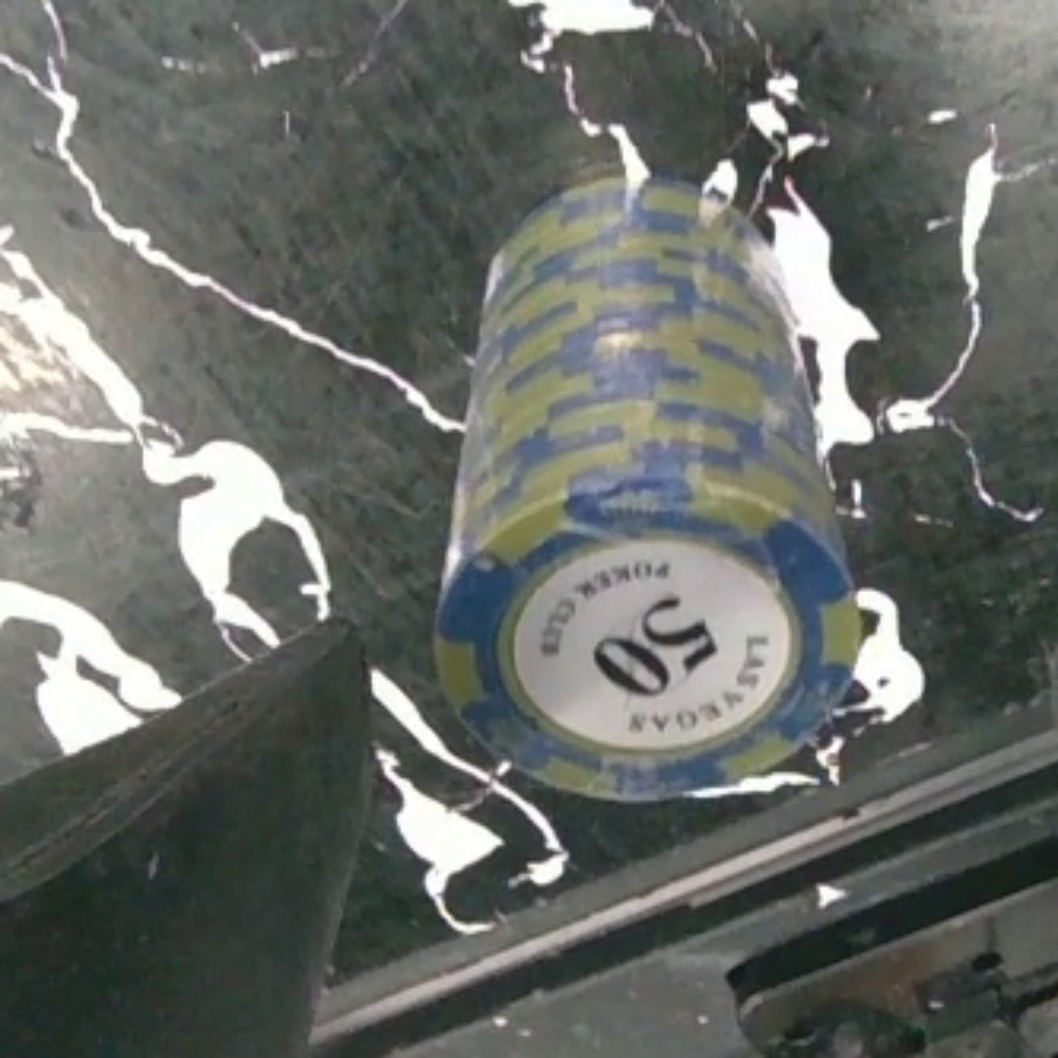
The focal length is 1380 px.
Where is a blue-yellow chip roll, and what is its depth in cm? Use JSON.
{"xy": [646, 611], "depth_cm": 12.6}
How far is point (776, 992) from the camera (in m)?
0.271
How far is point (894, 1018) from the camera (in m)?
0.279
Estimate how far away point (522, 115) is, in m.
0.167
